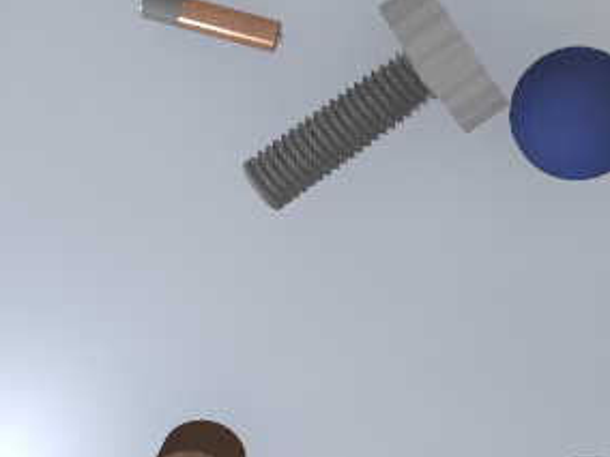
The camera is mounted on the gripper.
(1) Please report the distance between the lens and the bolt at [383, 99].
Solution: 10.8 in
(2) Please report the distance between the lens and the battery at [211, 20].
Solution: 11.6 in
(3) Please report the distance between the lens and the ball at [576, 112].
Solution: 10.2 in
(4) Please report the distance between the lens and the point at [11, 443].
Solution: 14.1 in
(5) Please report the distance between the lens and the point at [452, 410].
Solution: 13.3 in
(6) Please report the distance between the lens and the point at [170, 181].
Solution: 12.7 in
